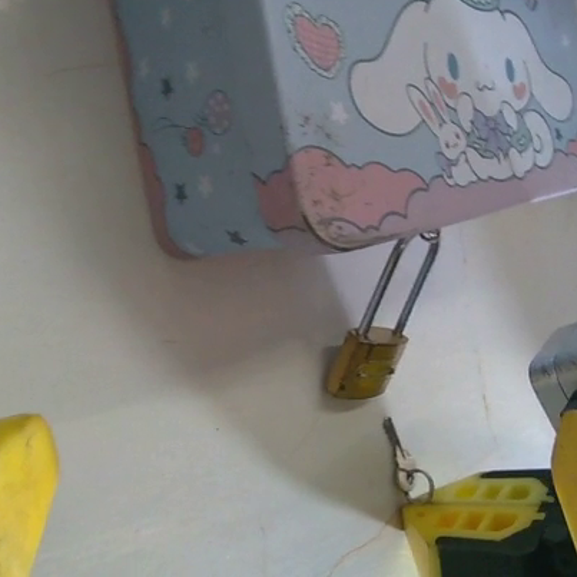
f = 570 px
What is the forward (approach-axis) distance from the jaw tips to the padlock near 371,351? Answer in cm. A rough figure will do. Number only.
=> 10
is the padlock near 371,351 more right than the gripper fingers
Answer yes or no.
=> Yes
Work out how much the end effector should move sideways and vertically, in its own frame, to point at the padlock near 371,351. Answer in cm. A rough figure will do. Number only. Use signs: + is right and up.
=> [3, -6]
